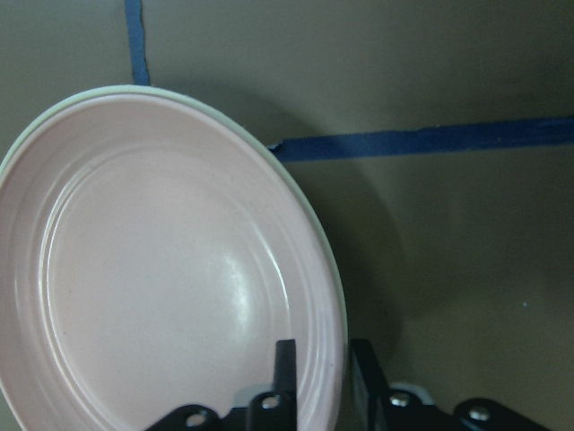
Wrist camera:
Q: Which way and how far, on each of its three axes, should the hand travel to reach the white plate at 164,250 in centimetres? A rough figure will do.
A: left by 7, up by 4, forward by 5
